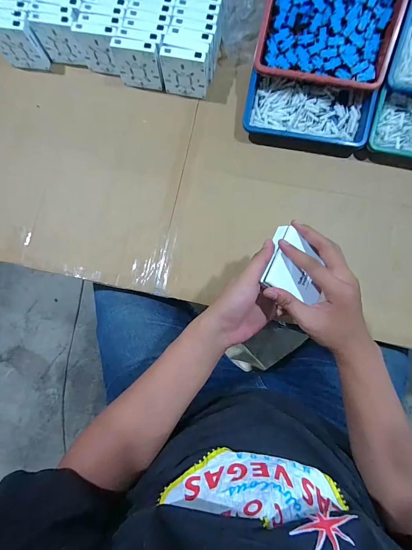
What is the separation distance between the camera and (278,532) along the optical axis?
0.218 metres

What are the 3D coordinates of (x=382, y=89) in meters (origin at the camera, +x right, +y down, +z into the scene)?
(0.317, -0.333, 0.483)

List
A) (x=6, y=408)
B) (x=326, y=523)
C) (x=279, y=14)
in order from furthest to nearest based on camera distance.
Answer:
(x=6, y=408) → (x=279, y=14) → (x=326, y=523)

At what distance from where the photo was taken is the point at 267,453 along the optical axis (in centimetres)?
30.5

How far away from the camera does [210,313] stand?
1.123 ft

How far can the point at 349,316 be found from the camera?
321mm

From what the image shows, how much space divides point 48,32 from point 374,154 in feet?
2.191

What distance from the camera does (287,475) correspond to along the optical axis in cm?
27.3

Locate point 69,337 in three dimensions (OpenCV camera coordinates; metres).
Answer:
(-0.618, 0.283, 1.221)

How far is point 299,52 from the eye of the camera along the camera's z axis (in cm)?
49.6

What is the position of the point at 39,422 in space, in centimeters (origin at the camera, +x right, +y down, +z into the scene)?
(-73.0, 64.9, 118.4)

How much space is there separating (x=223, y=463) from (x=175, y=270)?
317 millimetres

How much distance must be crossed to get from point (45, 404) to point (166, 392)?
3.806ft

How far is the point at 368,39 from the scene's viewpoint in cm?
47.9

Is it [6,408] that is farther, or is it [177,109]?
[6,408]

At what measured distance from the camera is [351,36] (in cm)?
47.9

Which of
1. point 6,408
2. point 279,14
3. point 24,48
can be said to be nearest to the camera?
point 279,14

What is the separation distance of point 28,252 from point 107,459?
16.08 inches

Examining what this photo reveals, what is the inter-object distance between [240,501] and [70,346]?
3.863 ft

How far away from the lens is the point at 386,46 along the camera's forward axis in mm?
468

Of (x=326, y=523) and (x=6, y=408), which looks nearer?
(x=326, y=523)

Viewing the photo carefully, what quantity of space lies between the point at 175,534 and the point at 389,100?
0.717 meters

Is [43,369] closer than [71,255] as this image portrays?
No
